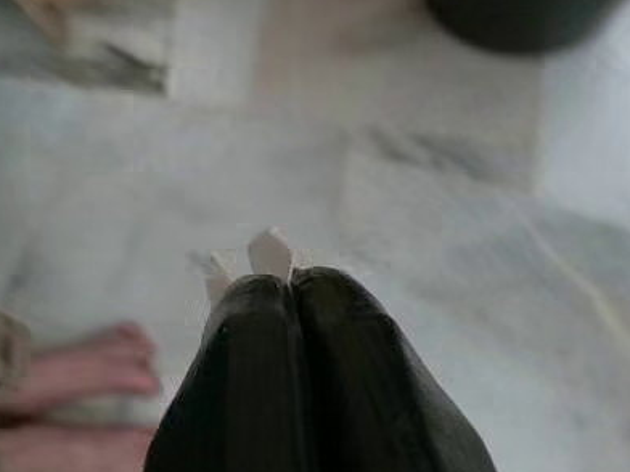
Measured from the camera, the closer of the point at (270, 299) and the point at (524, 296) is the point at (270, 299).
Depth-wise, the point at (137, 142) exceeds the point at (571, 458) by 149 millimeters.
Relative to the camera, the point at (624, 225) sits at a depth of 733 millimeters.
Along the camera's viewing axis, the point at (175, 421) is 64 millimeters out.
The camera's distance to the point at (122, 283) comes out to 776 millimeters.
